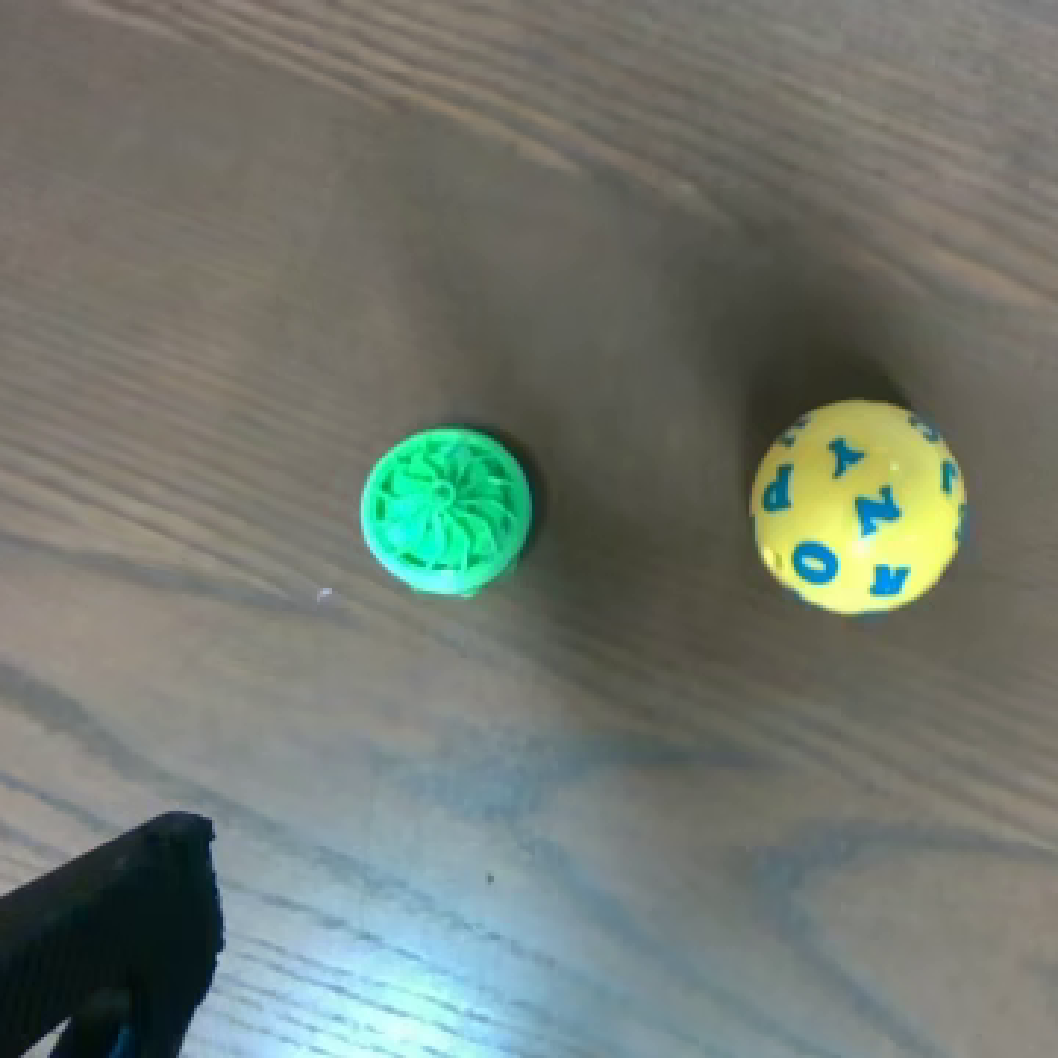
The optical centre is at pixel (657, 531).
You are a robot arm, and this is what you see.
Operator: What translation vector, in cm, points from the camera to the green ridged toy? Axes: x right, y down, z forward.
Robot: [-6.4, -0.8, 29.0]
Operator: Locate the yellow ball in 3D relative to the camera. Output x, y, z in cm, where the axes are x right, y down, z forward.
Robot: [5.5, -1.0, 26.6]
